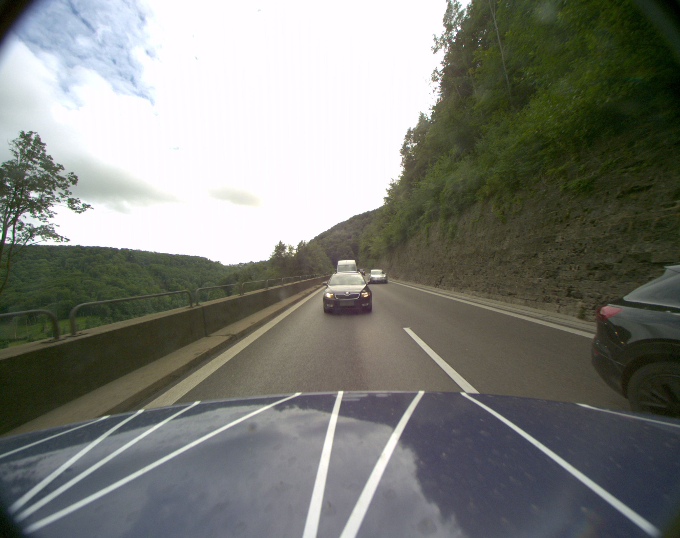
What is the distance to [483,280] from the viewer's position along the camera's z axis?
35.5 feet

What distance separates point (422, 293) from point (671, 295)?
13.0 metres

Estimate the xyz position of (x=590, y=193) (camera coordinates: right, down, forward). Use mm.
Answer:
(6828, -2132, 6547)

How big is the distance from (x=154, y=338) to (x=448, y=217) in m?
17.0

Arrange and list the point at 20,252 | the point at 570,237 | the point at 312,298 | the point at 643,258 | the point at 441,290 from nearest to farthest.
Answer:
the point at 643,258, the point at 570,237, the point at 312,298, the point at 441,290, the point at 20,252

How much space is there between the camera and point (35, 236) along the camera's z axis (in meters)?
18.0

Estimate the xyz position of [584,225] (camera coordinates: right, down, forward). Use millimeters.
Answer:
(6698, -1268, 6579)

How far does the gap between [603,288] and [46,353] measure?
24.3 ft

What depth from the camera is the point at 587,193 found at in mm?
6696

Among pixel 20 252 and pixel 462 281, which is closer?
pixel 462 281

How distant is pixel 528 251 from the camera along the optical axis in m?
8.43

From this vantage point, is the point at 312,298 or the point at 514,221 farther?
the point at 312,298

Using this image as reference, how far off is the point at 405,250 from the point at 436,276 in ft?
39.6

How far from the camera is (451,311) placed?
8670mm

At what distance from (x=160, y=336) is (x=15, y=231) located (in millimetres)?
23785

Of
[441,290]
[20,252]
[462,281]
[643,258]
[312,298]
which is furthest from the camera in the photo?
[20,252]

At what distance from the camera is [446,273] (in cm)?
1504

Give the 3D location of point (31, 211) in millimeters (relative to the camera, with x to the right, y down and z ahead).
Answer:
(-24092, -4692, 18586)

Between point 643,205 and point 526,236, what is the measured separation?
337cm

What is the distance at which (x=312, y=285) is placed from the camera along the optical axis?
2157 cm

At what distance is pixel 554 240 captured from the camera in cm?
740

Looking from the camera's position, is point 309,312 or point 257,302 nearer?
point 257,302

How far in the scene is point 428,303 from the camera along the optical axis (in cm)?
1053
